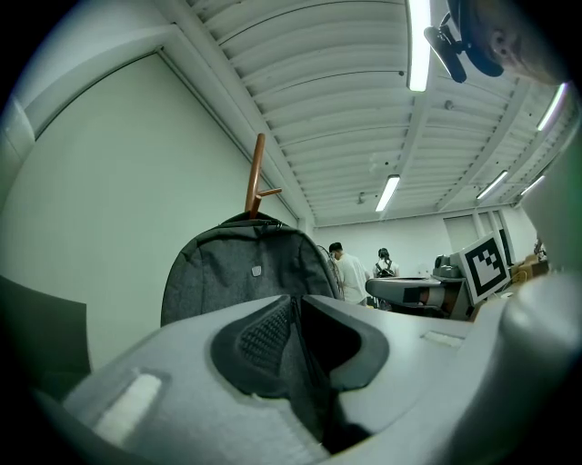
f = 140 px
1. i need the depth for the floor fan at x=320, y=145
Not found.
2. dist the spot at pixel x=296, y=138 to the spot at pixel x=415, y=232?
3.89 meters.
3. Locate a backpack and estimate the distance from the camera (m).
x=245, y=268, 0.25 meters
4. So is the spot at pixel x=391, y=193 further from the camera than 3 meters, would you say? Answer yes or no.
No.
